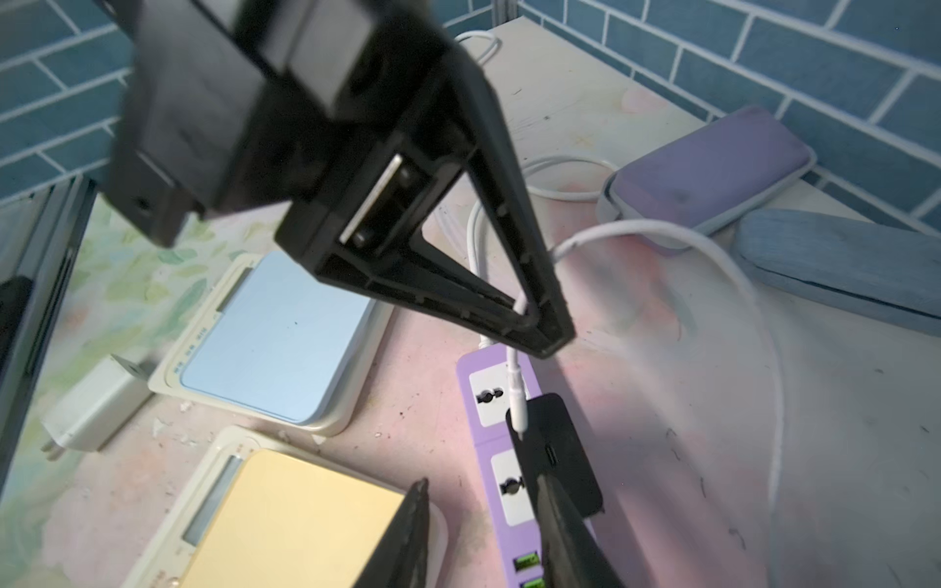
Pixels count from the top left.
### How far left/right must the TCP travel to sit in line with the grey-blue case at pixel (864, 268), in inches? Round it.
10 in to the right.

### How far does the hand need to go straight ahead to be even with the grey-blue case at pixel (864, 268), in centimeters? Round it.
Approximately 14 cm.

